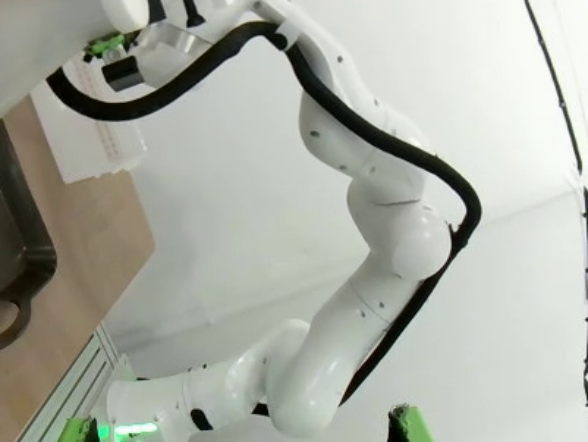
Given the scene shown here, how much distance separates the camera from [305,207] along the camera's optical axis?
68.45 inches

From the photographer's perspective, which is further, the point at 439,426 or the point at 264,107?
the point at 439,426

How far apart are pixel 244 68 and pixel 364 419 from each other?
4.279 ft

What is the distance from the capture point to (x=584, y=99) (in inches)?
63.79

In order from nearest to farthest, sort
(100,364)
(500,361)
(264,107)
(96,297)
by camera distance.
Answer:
(96,297) → (100,364) → (264,107) → (500,361)

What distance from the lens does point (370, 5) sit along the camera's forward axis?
1547 millimetres

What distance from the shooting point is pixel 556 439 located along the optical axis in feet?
6.511

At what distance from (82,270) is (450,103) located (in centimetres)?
132.8

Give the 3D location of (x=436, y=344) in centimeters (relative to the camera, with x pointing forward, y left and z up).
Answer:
(182.8, -51.5, -42.9)

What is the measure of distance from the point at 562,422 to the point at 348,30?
1756mm

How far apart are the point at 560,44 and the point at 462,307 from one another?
965mm

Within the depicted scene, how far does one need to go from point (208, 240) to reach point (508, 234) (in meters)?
1.021

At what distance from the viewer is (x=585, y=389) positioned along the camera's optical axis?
1.933 metres

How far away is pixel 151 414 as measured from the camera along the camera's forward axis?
86.7 cm

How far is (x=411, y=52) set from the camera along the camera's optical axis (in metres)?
1.592

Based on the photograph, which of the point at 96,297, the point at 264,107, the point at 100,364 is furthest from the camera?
the point at 264,107

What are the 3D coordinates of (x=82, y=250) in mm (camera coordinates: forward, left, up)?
(673, 281, -37)

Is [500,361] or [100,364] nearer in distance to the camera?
[100,364]

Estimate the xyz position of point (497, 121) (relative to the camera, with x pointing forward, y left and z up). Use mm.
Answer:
(1647, -670, 330)

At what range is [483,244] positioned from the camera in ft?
5.731

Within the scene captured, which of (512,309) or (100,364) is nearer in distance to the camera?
(100,364)

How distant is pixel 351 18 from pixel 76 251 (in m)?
1.214

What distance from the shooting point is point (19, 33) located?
0.309 m
